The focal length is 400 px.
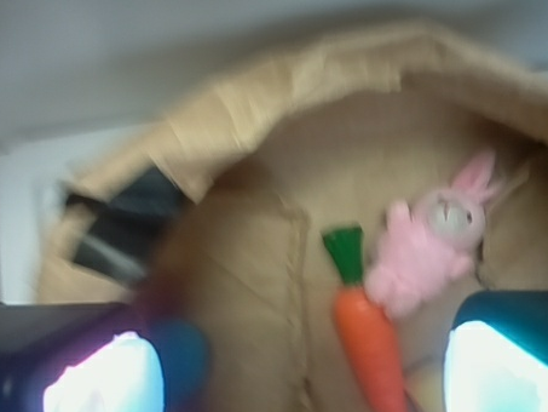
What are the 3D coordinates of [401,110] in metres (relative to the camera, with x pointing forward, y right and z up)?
(0.210, 0.068, 0.051)

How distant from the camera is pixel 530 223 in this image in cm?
21.5

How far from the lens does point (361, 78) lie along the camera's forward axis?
132 mm

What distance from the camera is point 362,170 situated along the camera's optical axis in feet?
0.72

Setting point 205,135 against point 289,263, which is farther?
point 289,263

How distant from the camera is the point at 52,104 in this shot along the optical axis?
0.19 meters

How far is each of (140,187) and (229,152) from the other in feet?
0.10

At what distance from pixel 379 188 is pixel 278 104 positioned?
4.45 inches

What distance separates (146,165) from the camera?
0.406 feet

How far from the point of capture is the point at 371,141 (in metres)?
0.22

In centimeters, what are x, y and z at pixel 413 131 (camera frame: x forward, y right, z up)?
(21.6, 7.7, 4.1)

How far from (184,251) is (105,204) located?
0.349ft

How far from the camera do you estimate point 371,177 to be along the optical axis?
221 mm

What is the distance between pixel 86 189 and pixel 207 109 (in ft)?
0.15

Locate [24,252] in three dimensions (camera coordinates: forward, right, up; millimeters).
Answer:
(231, -145, -27)

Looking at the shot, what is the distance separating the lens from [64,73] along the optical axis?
0.16 meters

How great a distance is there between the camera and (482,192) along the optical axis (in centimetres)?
20.4

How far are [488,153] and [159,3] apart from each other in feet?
0.59

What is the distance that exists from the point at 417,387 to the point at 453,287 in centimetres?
5.7

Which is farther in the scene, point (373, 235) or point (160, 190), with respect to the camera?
point (373, 235)

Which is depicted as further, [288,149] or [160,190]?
[288,149]
